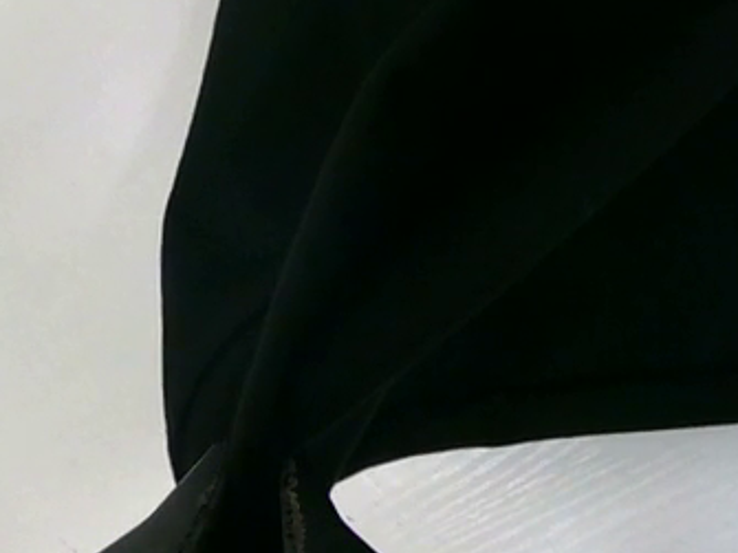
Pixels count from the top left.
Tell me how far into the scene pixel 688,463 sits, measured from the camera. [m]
0.253

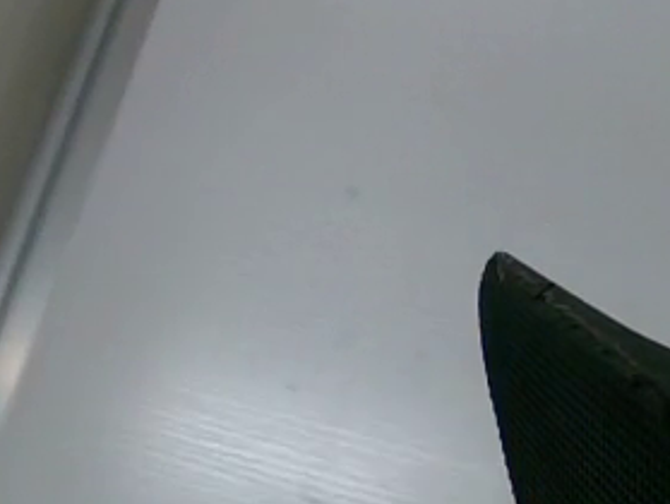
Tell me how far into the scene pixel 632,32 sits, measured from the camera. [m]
0.557

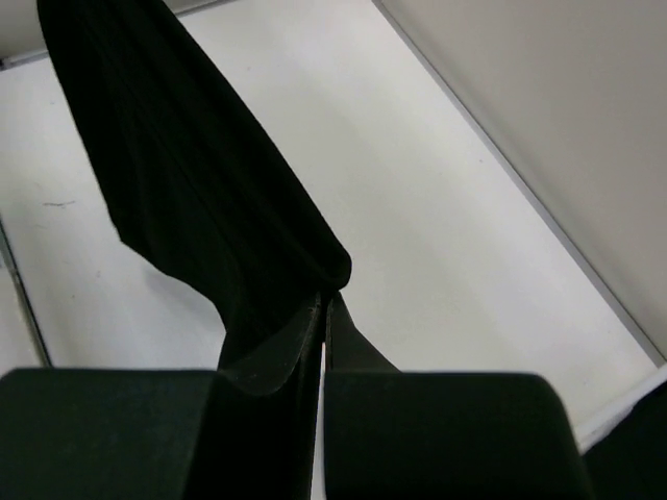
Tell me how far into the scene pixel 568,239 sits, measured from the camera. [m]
0.640

